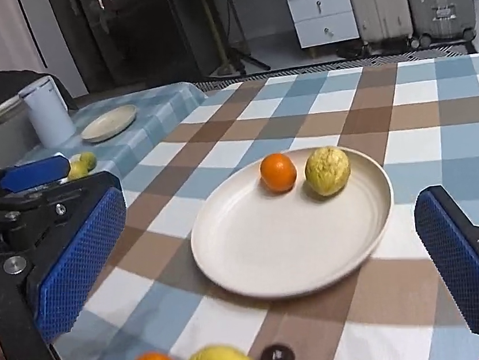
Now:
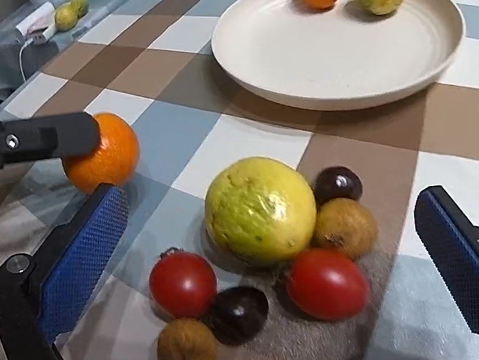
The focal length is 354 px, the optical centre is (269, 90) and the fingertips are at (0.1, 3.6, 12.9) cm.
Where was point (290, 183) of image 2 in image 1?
out of view
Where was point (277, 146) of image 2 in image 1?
[241, 324]
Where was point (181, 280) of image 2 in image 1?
out of view
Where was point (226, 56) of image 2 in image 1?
[202, 255]
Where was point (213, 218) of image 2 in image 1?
out of view
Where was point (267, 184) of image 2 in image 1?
out of view
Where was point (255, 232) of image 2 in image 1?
out of view
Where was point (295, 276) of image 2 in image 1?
out of view
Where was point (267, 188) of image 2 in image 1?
out of view
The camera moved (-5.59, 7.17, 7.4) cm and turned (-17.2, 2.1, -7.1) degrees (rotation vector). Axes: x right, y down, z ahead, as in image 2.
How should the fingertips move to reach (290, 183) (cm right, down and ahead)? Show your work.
In image 1: out of view, so can't triangulate
Estimated depth ≈ 14.2 cm
Right of the camera = (x - centre x) * depth / focal length = (290 - 269) * 14.2 / 354 = 0.8 cm
Down from the camera = (y - centre y) * depth / focal length = (183 - 90) * 14.2 / 354 = 3.7 cm
Offset = (right, down, depth) - fingertips = (0.8, 3.7, 14.2) - (0.1, 3.6, 12.9) = (0.7, 0.1, 1.3) cm
Between the fingers? maybe
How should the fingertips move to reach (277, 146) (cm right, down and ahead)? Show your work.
In image 1: (241, 324)
Lens distortion: too large to triangulate
Estimated depth ≈ 21.5 cm
Right of the camera = (x - centre x) * depth / focal length = (277 - 269) * 21.5 / 354 = 0.5 cm
Down from the camera = (y - centre y) * depth / focal length = (146 - 90) * 21.5 / 354 = 3.4 cm
Offset = (right, down, depth) - fingertips = (0.5, 3.4, 21.5) - (0.1, 3.6, 12.9) = (0.4, -0.2, 8.6) cm
Between the fingers? no
